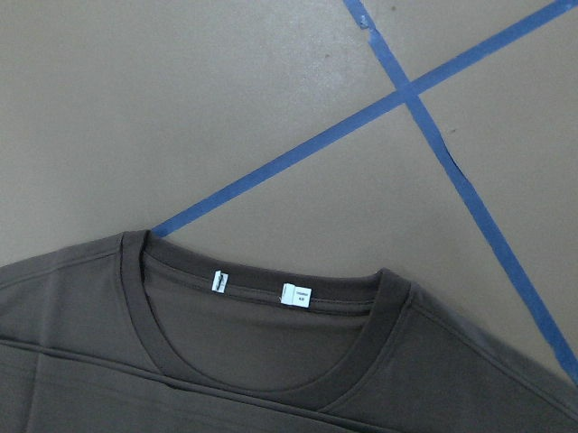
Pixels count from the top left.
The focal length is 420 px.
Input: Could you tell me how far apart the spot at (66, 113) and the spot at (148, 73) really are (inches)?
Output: Roughly 2.9in in a straight line.
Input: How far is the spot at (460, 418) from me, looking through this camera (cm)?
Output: About 24.8cm.
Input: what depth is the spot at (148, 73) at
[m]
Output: Close to 0.320m.
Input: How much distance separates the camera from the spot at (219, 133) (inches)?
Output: It's roughly 11.9in from the lens.
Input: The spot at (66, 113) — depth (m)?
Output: Maybe 0.329m.
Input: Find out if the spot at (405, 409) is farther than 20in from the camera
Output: nope
